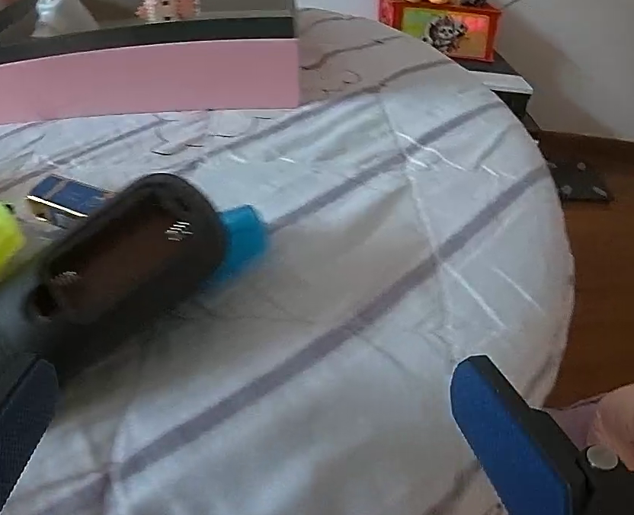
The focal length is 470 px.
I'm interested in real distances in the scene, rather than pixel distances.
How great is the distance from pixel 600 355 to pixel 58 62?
1186 mm

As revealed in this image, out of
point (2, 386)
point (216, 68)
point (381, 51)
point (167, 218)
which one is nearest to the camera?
point (2, 386)

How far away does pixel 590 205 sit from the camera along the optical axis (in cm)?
138.9

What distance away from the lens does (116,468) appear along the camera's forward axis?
0.113 metres

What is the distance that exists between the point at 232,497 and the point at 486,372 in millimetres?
72

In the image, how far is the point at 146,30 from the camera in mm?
234

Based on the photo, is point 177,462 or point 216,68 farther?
point 216,68

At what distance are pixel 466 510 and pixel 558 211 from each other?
15.6 cm

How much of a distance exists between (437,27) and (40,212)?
1169 millimetres

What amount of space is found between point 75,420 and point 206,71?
206 mm

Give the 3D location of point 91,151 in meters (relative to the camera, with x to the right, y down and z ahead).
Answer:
(-0.124, -0.058, 0.233)

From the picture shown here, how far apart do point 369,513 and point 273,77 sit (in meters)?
0.229

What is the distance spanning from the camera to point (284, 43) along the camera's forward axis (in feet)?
0.805

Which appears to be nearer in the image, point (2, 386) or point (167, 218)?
point (2, 386)

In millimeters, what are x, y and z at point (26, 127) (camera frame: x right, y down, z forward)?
(-186, -83, 254)

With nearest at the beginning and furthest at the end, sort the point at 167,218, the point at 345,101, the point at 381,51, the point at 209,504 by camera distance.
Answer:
the point at 209,504, the point at 167,218, the point at 345,101, the point at 381,51

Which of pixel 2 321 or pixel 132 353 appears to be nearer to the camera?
pixel 2 321

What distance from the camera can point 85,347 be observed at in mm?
122

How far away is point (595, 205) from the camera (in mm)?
1391

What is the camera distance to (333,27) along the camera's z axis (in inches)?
15.23

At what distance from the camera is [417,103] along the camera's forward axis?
278 millimetres

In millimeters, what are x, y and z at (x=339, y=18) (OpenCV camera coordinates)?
(27, -225, 407)

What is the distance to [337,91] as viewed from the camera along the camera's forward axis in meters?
0.288
